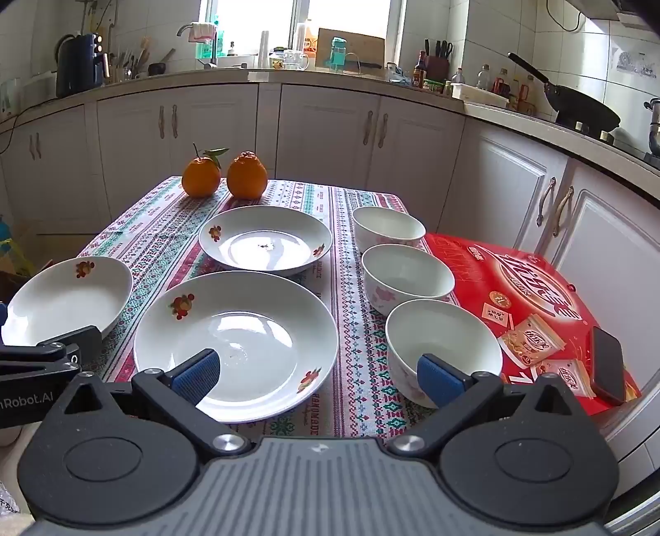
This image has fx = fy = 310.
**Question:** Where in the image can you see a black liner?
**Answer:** Not in the image.

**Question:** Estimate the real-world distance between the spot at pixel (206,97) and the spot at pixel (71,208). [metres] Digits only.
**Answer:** 0.923

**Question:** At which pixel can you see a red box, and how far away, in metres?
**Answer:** (532,297), 0.431 meters

